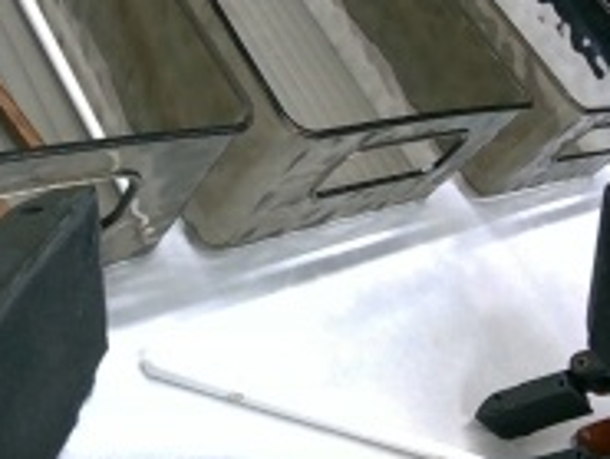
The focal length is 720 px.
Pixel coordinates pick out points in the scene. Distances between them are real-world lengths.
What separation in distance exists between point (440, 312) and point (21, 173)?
0.21m

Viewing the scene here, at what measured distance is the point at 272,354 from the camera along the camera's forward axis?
26.7 cm

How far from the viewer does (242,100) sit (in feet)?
0.72

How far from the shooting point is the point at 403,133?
270 millimetres

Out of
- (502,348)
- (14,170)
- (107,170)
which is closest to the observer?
(14,170)

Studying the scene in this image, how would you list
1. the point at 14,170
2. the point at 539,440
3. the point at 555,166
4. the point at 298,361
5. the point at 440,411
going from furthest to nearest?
1. the point at 555,166
2. the point at 539,440
3. the point at 440,411
4. the point at 298,361
5. the point at 14,170

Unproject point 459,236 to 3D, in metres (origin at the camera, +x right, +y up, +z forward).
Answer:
(0.079, -0.003, 0.370)

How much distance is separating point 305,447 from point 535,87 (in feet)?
0.69

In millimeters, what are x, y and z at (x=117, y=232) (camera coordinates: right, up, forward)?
(-60, -1, 230)

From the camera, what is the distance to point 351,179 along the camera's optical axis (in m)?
0.34

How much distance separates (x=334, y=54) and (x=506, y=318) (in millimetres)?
171

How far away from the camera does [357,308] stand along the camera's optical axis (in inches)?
11.94

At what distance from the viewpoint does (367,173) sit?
32.3 cm

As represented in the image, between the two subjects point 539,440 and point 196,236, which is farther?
point 539,440

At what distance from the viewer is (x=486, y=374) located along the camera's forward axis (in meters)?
0.32

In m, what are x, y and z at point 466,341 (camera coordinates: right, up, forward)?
(0.073, -0.050, 0.328)

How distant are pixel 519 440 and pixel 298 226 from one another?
0.13 meters

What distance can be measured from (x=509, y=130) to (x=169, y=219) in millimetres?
204

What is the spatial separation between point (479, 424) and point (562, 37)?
0.30 m

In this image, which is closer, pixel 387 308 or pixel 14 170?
pixel 14 170

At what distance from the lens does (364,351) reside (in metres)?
0.29

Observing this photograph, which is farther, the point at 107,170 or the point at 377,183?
the point at 377,183

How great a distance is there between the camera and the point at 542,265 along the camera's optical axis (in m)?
0.39
